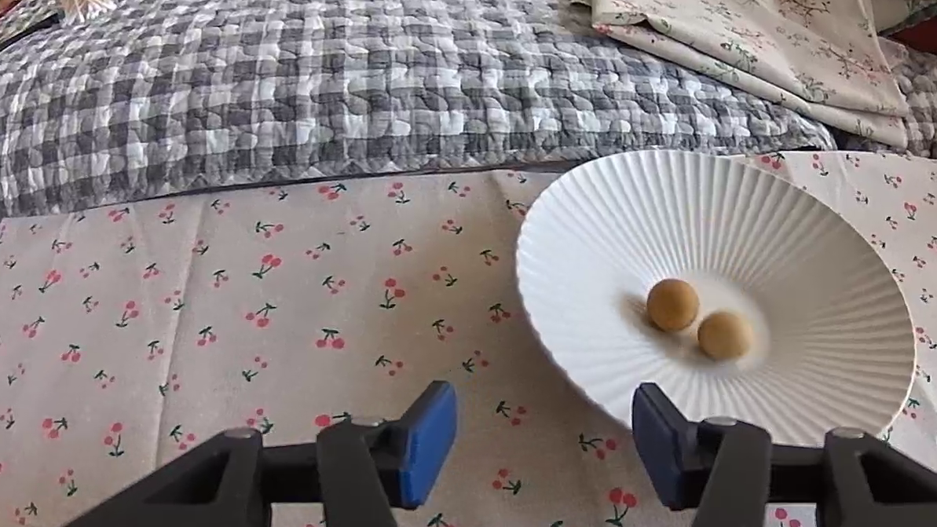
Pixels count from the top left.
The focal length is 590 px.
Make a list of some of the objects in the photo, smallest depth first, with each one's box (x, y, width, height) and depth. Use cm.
white fluted bowl: [517, 149, 398, 296]; 28.2 cm
small wooden ball: [697, 311, 55, 49]; 28.2 cm
small wooden ball: [646, 278, 53, 53]; 29.2 cm

